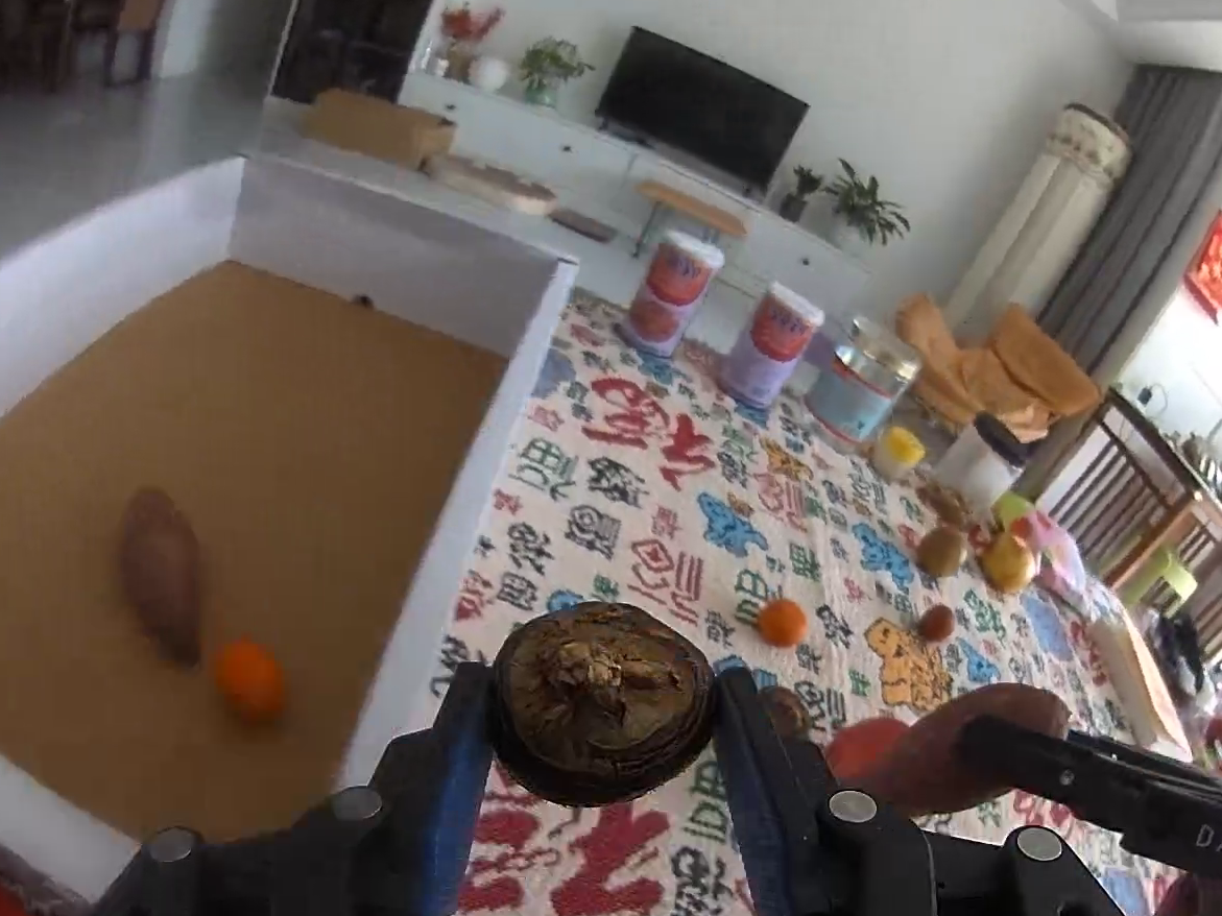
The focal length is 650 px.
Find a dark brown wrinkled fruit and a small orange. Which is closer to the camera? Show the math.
Dark brown wrinkled fruit: pixel (602, 714), depth ≈ 10.5 cm
Small orange: pixel (249, 680), depth ≈ 21.4 cm
Depths: 10.5 < 21.4
Closer: dark brown wrinkled fruit
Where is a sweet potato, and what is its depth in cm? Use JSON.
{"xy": [162, 576], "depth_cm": 21.9}
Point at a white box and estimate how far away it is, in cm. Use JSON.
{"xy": [503, 409], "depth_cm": 28.5}
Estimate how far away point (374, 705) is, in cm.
16.3
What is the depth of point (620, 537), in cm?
41.1
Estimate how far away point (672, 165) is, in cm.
250.1
